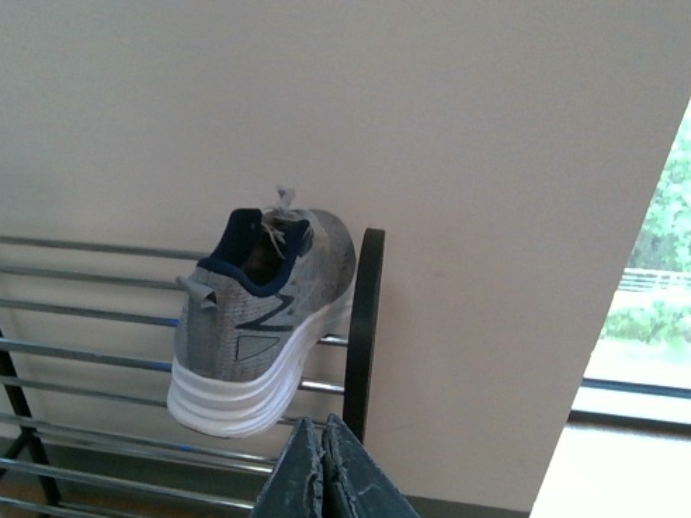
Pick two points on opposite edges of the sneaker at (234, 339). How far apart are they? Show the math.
True span ≈ 18.1 cm
Opposite edges: (181, 423), (316, 211)
Apparent span = √((316 - 181)² + (423 - 211)²) = 251 px
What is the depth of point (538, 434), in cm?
68.4
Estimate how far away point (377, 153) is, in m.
0.518
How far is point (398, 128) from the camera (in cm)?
50.2
